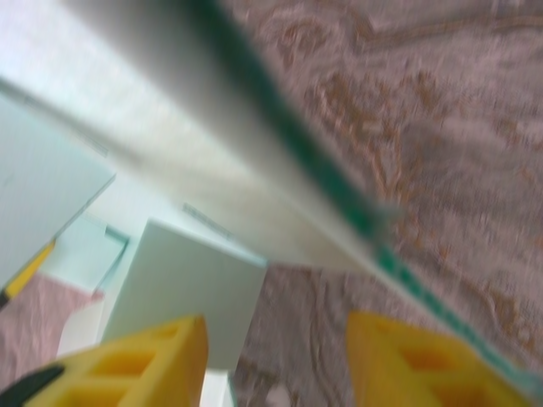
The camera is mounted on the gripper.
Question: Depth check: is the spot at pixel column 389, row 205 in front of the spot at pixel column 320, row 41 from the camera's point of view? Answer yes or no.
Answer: Yes

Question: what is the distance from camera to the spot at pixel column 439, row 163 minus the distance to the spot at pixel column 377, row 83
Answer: Around -36 mm

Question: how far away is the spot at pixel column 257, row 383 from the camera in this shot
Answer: Around 242 mm

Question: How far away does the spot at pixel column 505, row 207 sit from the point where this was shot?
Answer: Around 187 mm

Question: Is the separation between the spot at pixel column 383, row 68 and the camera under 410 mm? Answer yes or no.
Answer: Yes

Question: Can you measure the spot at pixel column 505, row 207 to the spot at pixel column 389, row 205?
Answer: Around 64 mm

